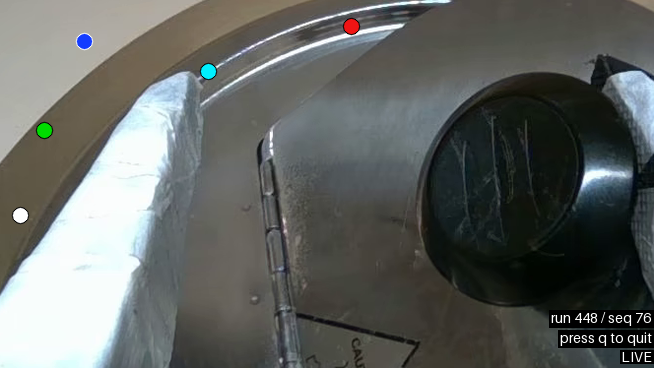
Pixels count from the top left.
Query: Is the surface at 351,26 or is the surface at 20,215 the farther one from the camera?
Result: The surface at 351,26 is the more distant one.
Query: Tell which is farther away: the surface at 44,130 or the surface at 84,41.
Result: The surface at 84,41 is more distant.
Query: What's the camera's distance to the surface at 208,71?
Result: It's 20.5cm away.
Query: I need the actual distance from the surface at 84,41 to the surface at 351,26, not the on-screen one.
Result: Just about 9.9cm.
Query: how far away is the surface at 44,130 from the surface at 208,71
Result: About 5.3cm apart.
